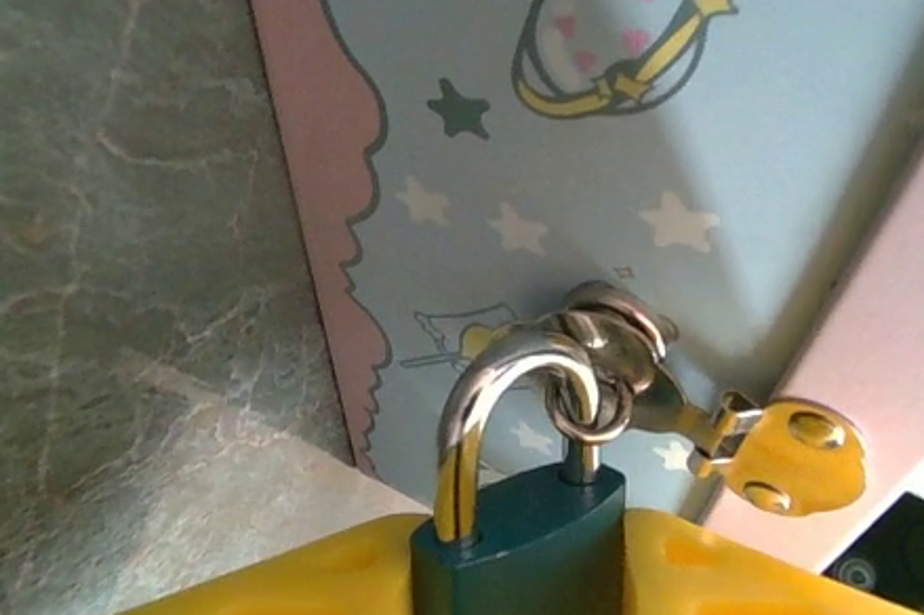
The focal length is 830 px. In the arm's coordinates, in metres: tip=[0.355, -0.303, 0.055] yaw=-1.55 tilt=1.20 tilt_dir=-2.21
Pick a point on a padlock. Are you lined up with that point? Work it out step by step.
Padlock: at (518, 605)
Spot straight below the gripper: (215, 399)
Offset right in the image ≈ -0.006 m (measured in the arm's xy plane; from this camera angle, the point appears right of the landing spot)
Offset up in the image ≈ 0.011 m (measured in the arm's xy plane; from this camera angle, the point appears below the landing spot)
Image right, in the arm's axes = (cos(yaw), sin(yaw)) = (cos(-1.55), sin(-1.55)) = (0.021, -1.000)
Image up, in the arm's axes = (-sin(yaw), cos(yaw)) = (1.000, 0.021)
Move = offset right * image right + offset up * image up = -0.006 * (0.021, -1.000) + 0.011 * (1.000, 0.021) = (0.011, 0.006) m
Goal = tip + move = (0.355, -0.303) + (0.011, 0.006) = (0.366, -0.297) m
Length of the move = sqrt(0.011^2 + 0.006^2) = 0.013 m
Lined up (within 0.02 m)? 0.013 < 0.02, so yes
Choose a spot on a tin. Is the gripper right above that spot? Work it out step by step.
Tin: at (750, 17)
Spot straight below the gripper: (215, 399)
Offset right in the image ≈ 0.033 m
Offset up in the image ≈ 0.054 m
Image right, in the arm's axes = (cos(yaw), sin(yaw)) = (cos(-1.55), sin(-1.55)) = (0.021, -1.000)
Image up, in the arm's axes = (-sin(yaw), cos(yaw)) = (1.000, 0.021)
Move = offset right * image right + offset up * image up = 0.033 * (0.021, -1.000) + 0.054 * (1.000, 0.021) = (0.055, -0.032) m
Goal = tip + move = (0.355, -0.303) + (0.055, -0.032) = (0.410, -0.335) m
Length of the move = sqrt(0.055^2 + (-0.032)^2) = 0.064 m
Lined up (within 0.02 m)? 0.064 >= 0.02, so no
